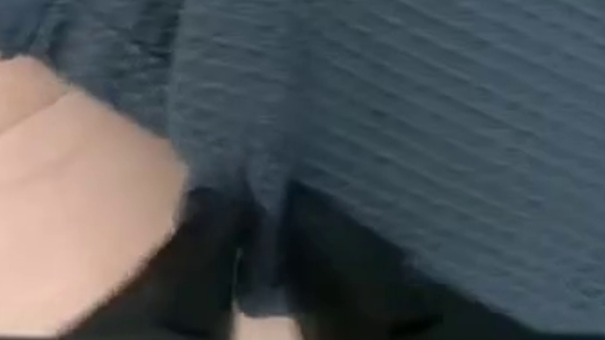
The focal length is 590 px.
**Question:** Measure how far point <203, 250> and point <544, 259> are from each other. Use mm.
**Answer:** 67 mm

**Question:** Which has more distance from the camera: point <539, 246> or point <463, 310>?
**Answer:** point <539, 246>

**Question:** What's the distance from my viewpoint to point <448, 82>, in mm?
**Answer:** 106 mm

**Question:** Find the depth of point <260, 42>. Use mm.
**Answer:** 99 mm

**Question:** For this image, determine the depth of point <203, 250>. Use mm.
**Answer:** 79 mm

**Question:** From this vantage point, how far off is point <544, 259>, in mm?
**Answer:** 115 mm

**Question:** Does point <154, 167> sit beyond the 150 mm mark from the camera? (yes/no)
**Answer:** no

